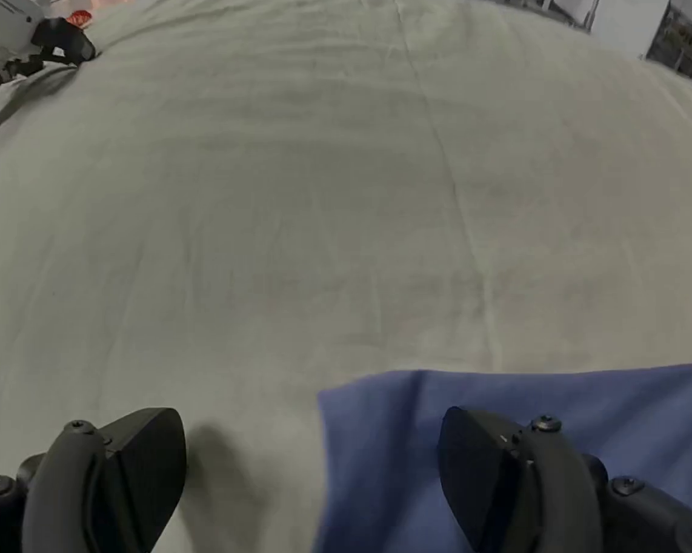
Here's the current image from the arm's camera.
Please tell me the depth of the spot at pixel (169, 383) as seen from the camera. In inches, please. Use a full sentence.
Answer:
The distance from the camera to the spot at pixel (169, 383) is 4.3 inches.
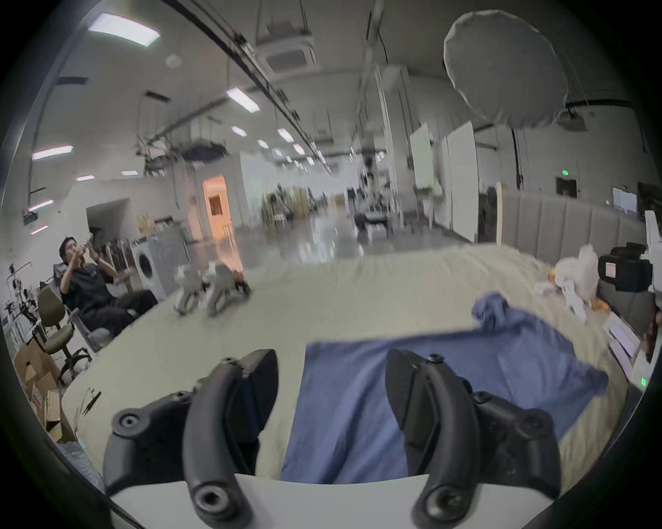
Please tell me the depth of the spot at pixel (292, 375) as seen from the camera. In inches, please. Use a full sentence.
Answer:
The distance from the camera to the spot at pixel (292, 375) is 14.4 inches.
